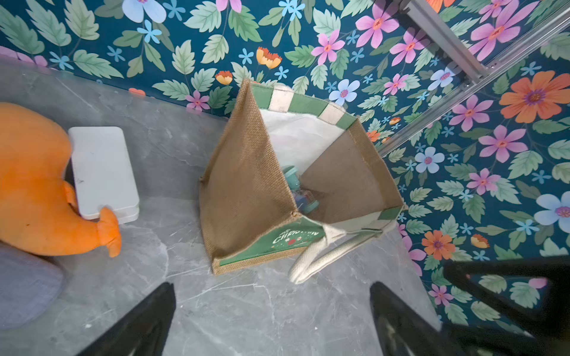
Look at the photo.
Ignoring left-right and up-down, how far ahead of the fingers along the gripper's pointing direction is the orange plush toy at (42, 226)?
=> 11.9 cm.
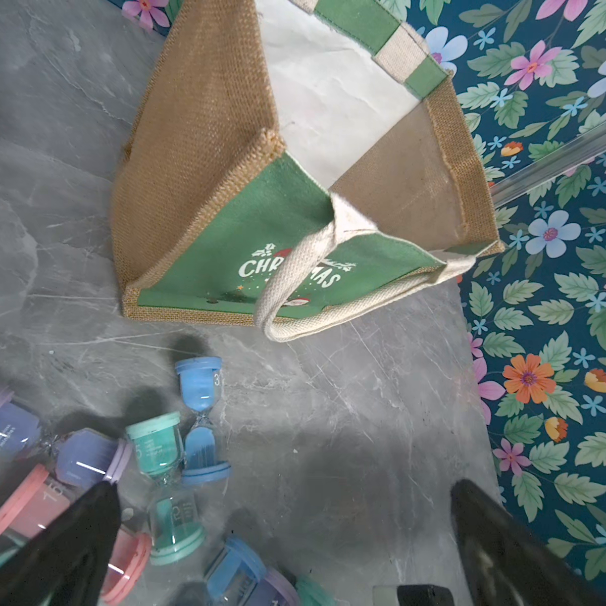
Ignoring left-right and up-down, how far ahead of the fingers along the gripper's pointing direction is the bag at (301, 171)?
=> 10.0 cm.
